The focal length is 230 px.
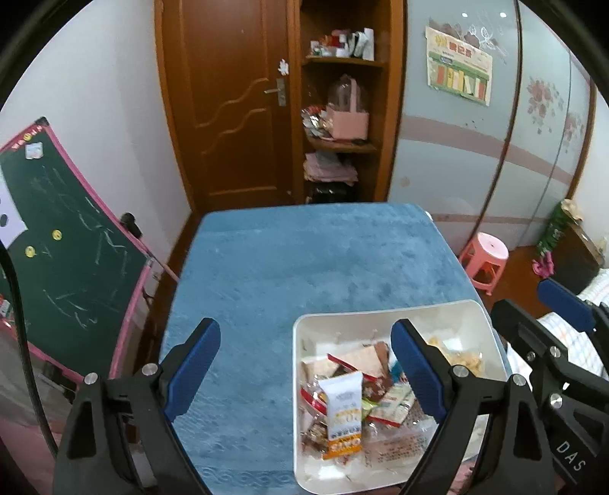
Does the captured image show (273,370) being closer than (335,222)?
Yes

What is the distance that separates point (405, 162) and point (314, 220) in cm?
65.0

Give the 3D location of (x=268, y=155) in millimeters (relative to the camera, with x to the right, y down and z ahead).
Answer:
(-234, -707, 1494)

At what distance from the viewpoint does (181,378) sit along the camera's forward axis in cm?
6.7

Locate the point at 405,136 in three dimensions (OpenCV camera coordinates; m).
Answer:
(0.449, -0.528, 0.846)

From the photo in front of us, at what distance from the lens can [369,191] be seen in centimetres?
111.2

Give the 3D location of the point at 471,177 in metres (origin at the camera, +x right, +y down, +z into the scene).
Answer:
(0.926, -0.442, 0.977)

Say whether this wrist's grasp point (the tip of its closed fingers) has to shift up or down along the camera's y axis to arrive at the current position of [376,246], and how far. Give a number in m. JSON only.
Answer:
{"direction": "up", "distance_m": 0.061}

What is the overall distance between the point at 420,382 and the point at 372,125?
43.70 inches

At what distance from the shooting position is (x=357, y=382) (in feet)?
0.78

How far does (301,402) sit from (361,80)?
124.3cm

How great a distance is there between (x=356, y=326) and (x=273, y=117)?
1419 mm

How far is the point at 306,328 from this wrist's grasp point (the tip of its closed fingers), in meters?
0.21

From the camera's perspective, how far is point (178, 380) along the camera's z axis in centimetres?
6.5

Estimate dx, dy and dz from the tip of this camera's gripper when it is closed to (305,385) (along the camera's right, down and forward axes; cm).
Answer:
(0.4, 14.8, 17.1)

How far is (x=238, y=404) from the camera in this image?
0.29 meters

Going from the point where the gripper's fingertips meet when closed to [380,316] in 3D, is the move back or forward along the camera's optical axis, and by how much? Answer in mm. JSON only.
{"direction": "forward", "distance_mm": 192}

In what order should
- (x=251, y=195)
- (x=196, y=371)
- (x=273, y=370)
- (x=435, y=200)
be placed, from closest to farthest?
1. (x=196, y=371)
2. (x=273, y=370)
3. (x=435, y=200)
4. (x=251, y=195)

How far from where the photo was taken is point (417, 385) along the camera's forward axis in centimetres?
7.7

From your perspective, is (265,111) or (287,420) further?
(265,111)

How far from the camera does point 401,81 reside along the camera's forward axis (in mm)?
664

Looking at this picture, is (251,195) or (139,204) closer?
(139,204)

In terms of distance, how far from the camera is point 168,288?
4.104ft

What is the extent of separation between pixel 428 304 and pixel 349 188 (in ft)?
3.33

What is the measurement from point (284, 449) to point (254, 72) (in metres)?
1.64

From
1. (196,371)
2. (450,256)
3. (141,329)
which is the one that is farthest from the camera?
(141,329)

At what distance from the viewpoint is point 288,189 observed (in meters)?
1.70
